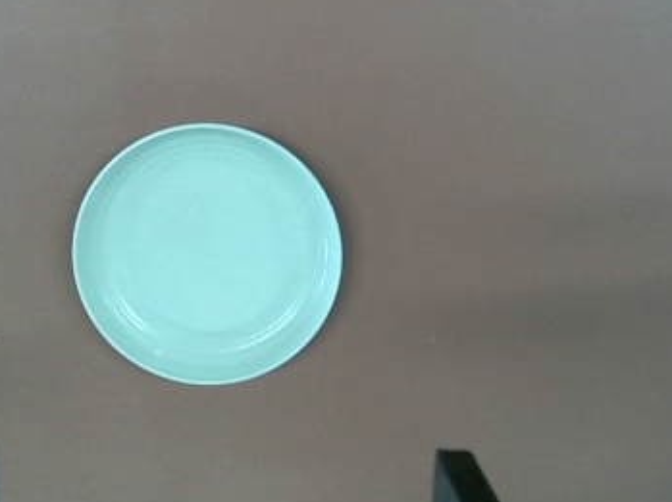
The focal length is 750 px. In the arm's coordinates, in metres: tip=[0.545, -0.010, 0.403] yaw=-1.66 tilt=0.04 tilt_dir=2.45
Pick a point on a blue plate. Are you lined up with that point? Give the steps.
Blue plate: at (208, 245)
Where the gripper would land: (263, 195)
Error right in the picture ≈ -0.042 m
Error up in the picture ≈ -0.038 m
Picture right, in the arm's axes = (cos(yaw), sin(yaw)) = (cos(-1.66), sin(-1.66)) = (-0.089, -0.996)
Picture up, in the arm's axes = (-sin(yaw), cos(yaw)) = (0.996, -0.089)
Move = error right × picture right + error up × picture up = -0.042 × (-0.089, -0.996) + (-0.038) × (0.996, -0.089) = (-0.034, 0.045) m
New position = tip + move = (0.545, -0.010) + (-0.034, 0.045) = (0.511, 0.035) m
Distance to move = √((-0.034)² + 0.045²) = 0.056 m
Lined up (within 0.02 m)? 0.056 ≥ 0.02, so no
